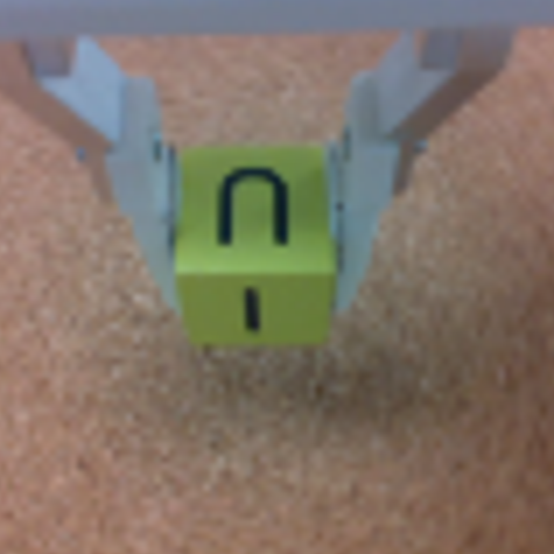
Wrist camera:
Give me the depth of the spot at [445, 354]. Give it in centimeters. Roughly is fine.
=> ~26 centimeters.
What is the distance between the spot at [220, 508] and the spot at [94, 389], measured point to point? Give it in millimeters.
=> ~64 millimeters.
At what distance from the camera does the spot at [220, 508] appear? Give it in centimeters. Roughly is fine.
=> ~23 centimeters.
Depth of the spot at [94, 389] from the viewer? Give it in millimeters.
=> ~260 millimeters.
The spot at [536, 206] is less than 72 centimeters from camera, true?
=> Yes.
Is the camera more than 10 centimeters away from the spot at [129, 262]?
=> Yes.
